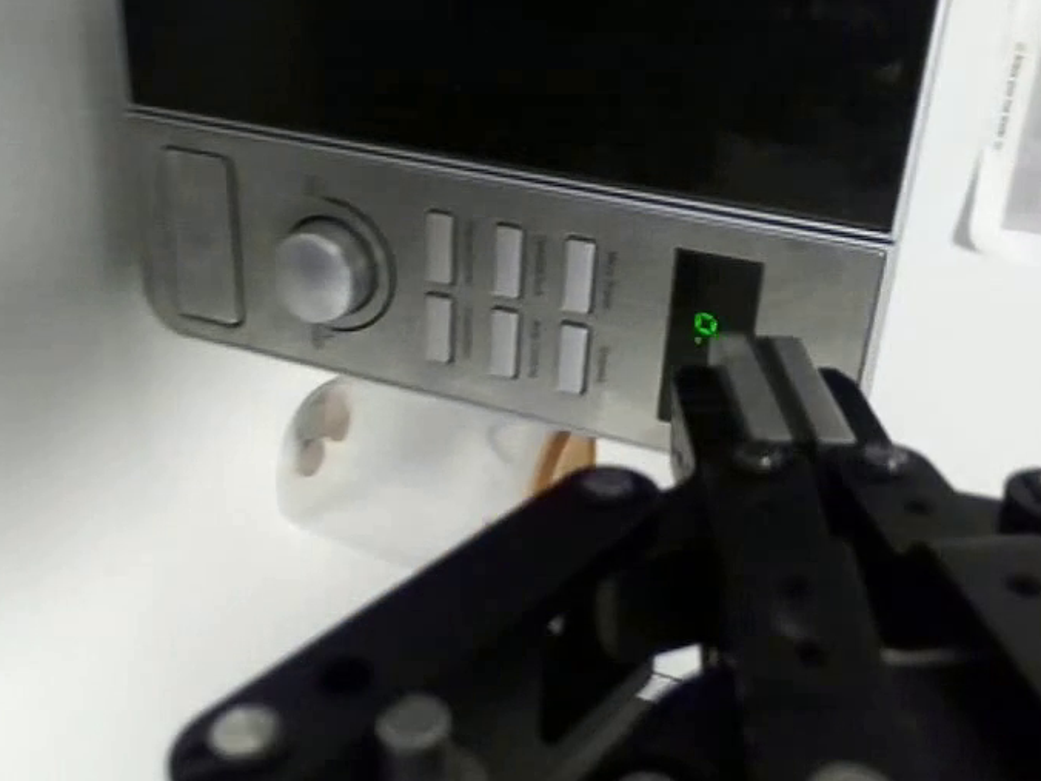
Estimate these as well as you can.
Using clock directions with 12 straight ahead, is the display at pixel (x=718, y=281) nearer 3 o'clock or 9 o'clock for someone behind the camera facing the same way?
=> 3 o'clock
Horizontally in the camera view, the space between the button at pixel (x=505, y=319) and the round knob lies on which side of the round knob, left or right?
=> right
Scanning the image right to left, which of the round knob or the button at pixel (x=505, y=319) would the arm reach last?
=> the round knob
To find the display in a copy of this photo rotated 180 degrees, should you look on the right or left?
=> left
